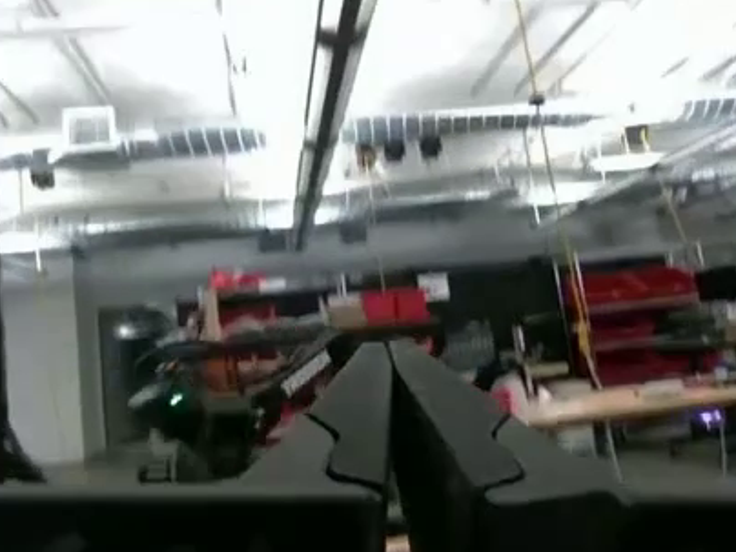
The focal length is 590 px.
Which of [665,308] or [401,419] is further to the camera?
[665,308]

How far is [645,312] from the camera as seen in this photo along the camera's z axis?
173.51 inches

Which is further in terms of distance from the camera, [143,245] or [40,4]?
[143,245]

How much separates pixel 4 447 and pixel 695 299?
4.610 m

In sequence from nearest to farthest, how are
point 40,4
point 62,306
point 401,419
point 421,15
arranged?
point 401,419 → point 40,4 → point 421,15 → point 62,306

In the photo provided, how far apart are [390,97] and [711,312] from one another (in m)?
2.680

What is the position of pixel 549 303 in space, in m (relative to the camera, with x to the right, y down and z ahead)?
(1.490, 0.224, 5.000)

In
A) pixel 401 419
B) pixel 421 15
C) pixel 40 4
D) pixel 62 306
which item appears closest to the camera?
pixel 401 419

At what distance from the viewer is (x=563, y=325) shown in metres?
4.762

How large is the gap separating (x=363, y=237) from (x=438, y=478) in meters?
5.054

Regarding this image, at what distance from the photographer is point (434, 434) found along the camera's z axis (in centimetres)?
7.4

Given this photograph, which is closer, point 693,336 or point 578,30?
point 578,30

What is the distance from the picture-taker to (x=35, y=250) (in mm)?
5049

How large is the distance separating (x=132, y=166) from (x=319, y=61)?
79.44 inches

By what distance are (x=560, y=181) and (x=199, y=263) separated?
10.523ft

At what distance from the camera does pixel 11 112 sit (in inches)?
136.11

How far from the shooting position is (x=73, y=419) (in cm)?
479.5

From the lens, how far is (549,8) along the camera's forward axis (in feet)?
11.072

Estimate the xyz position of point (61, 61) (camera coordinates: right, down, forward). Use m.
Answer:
(-1.704, -1.193, 3.119)

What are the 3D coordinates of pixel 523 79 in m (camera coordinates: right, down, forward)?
(1.037, -1.320, 3.996)

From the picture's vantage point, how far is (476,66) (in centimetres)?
380.8

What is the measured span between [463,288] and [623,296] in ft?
3.967

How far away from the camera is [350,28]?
7.656ft
